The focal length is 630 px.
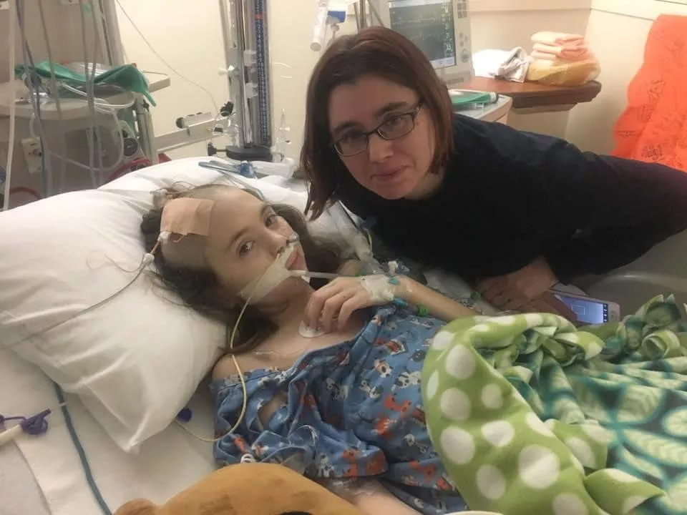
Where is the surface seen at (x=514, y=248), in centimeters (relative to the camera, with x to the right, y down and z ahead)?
(38, -2, 140)

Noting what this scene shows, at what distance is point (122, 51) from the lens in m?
1.97

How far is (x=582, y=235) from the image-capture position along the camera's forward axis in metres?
1.45

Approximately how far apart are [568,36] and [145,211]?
2081 millimetres

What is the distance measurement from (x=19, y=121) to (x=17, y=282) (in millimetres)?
979

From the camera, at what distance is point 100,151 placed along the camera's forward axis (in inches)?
70.6

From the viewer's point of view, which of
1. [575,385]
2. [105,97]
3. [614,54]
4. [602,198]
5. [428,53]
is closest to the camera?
[575,385]

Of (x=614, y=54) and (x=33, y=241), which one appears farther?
(x=614, y=54)

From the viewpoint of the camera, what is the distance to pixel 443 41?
7.02 ft

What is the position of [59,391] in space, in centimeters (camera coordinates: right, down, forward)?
(-47, 22, 104)

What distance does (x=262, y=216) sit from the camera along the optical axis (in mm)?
1234

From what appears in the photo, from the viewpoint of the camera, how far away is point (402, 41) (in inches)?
47.0

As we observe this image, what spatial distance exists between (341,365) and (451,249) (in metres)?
0.45

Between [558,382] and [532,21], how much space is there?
2.57 meters

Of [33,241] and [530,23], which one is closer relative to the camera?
[33,241]

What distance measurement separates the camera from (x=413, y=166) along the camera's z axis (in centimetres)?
121

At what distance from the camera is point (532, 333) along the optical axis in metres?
1.03

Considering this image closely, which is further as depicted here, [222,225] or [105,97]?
[105,97]

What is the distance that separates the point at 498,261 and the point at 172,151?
1610mm

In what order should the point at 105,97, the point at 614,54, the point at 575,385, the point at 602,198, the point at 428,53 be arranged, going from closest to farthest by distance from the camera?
the point at 575,385 < the point at 602,198 < the point at 105,97 < the point at 428,53 < the point at 614,54

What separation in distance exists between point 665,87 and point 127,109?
79.5 inches

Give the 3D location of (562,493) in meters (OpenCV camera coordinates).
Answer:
(0.26, 0.28, 0.74)

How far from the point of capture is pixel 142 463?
3.22ft
